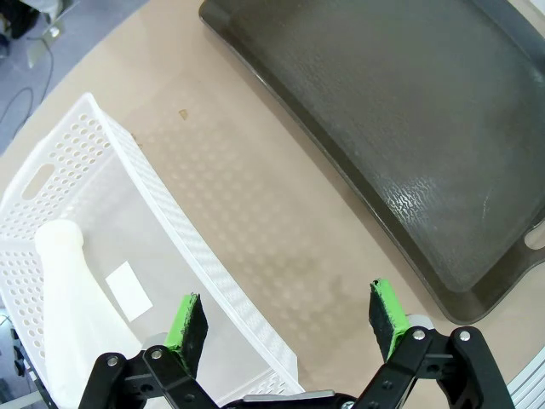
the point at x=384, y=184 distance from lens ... 23.5cm
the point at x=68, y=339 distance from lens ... 19.0cm
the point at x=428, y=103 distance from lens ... 23.6cm
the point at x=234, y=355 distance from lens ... 24.1cm
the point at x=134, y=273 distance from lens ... 26.3cm
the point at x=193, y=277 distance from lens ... 25.4cm
